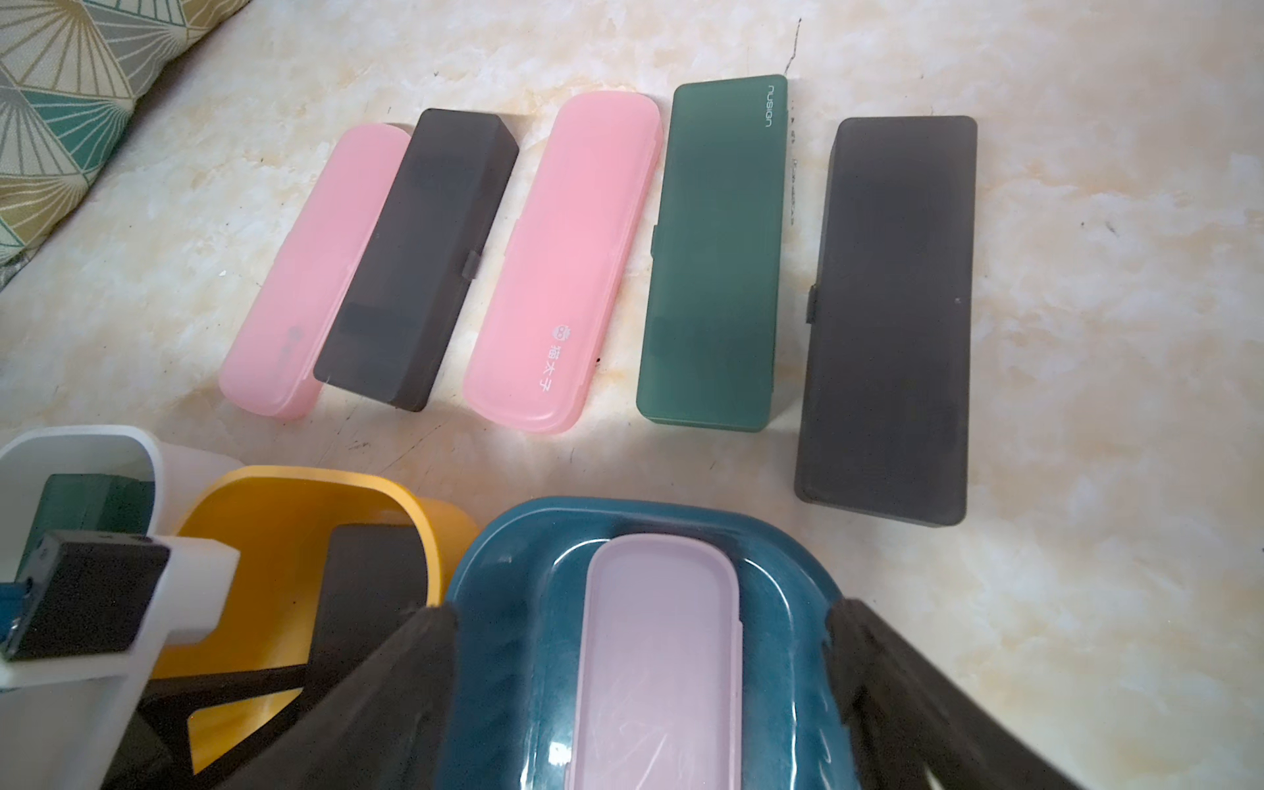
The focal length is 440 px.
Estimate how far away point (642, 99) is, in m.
0.301
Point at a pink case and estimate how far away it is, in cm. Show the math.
Pixel: (537, 347)
Opposite edges: (513, 427), (614, 91)
Span in the image = √((614 - 513)² + (427 - 91)²) = 351 px
True span ≈ 22.4 cm
Distance = focal length · true span / span in the image = 440 · 22.4 / 351 = 28.1 cm
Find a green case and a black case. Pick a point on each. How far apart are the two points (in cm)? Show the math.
Green case: pixel (708, 349), depth ≈ 24.0 cm
Black case: pixel (388, 338), depth ≈ 29.0 cm
Offset in the image plane ≈ 20.2 cm
Depth offset = 29.0 - 24.0 = 5.0 cm
Straight-line distance = √(offset in the image plane² + depth offset²) = √(20.2² + 5.0²) = 20.8 cm
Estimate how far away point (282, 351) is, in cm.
32.0
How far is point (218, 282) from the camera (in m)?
0.380
